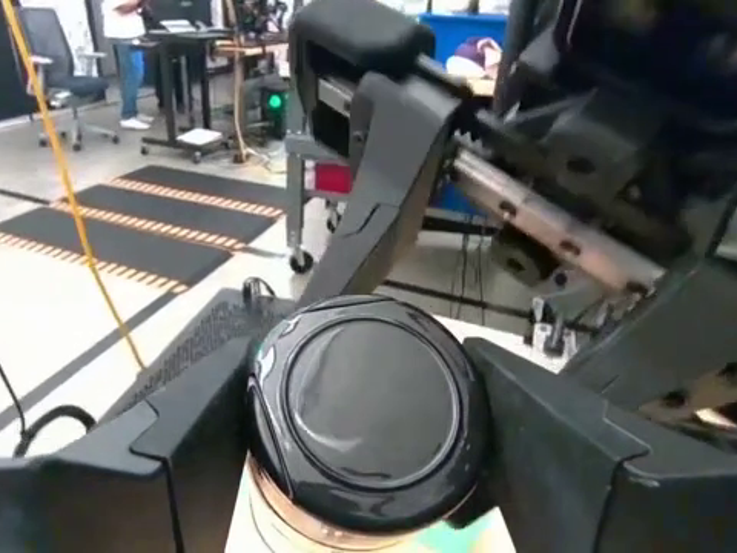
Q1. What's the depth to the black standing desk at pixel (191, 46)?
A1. 401.3 centimetres

